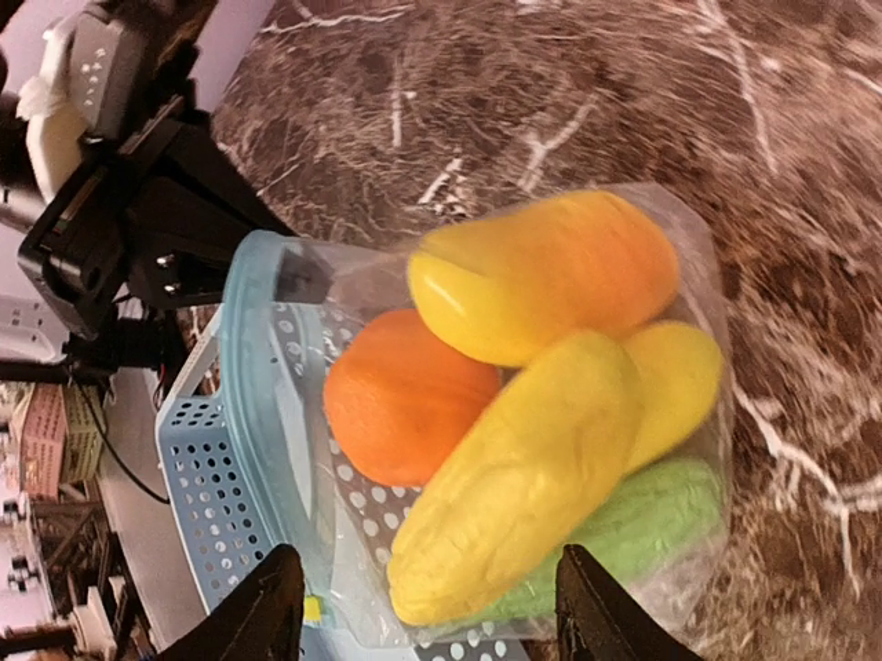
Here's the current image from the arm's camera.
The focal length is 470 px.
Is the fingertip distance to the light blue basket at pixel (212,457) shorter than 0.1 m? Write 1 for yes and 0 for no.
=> 0
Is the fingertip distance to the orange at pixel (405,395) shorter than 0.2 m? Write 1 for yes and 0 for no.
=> 1
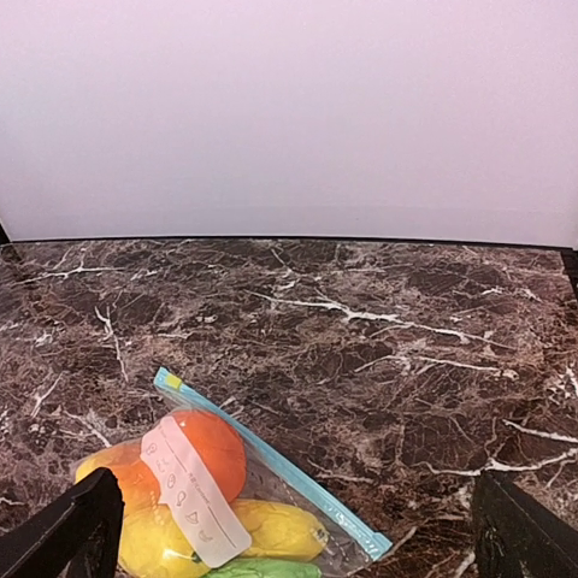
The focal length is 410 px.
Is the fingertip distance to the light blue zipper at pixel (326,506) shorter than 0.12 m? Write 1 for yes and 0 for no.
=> 0
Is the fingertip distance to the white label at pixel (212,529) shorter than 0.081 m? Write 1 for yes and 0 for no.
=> 0
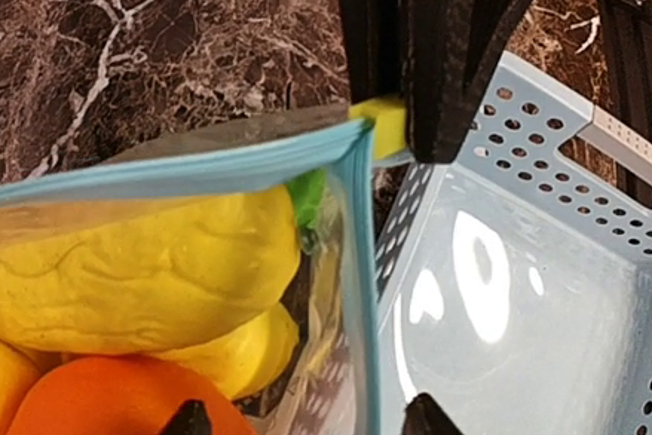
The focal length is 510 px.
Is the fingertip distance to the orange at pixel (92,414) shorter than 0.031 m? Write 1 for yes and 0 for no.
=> 0
